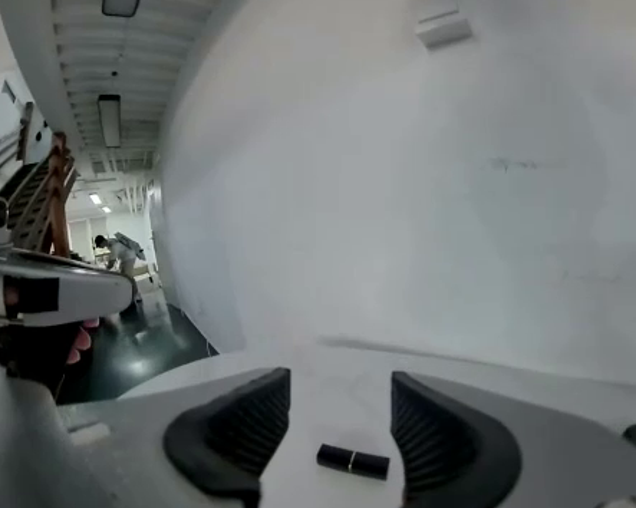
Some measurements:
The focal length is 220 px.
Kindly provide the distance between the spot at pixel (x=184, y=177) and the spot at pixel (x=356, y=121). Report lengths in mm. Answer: 1518
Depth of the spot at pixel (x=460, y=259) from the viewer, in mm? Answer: 301
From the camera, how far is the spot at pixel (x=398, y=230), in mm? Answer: 374
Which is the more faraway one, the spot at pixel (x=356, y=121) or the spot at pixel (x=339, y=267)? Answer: spot at pixel (x=339, y=267)
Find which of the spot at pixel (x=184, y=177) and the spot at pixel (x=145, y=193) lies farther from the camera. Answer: spot at pixel (x=145, y=193)
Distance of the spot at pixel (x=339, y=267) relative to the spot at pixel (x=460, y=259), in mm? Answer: 261
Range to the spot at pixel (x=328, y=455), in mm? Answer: 176
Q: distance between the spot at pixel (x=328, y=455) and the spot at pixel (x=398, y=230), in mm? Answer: 352
